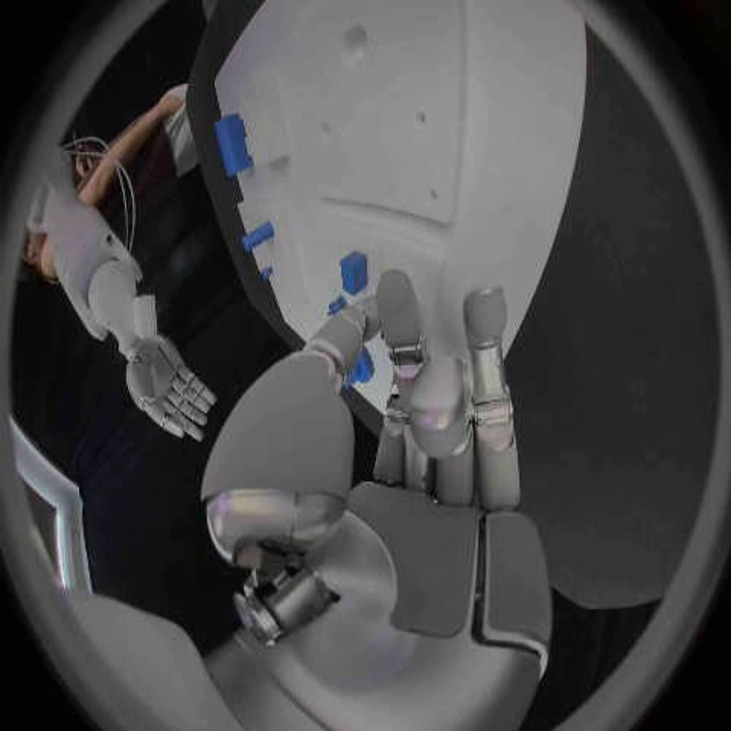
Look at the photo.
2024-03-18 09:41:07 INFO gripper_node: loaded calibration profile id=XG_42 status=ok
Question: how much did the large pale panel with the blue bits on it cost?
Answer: Can't tell from the photo

Question: how much deeper in the frame is point 293,309 than the small blue block at 355,273
I need it in meters.
Answer: 0.205 m

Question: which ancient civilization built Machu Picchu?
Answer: The Inca

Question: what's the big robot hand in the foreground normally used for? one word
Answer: Grasping

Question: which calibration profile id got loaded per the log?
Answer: XG_42

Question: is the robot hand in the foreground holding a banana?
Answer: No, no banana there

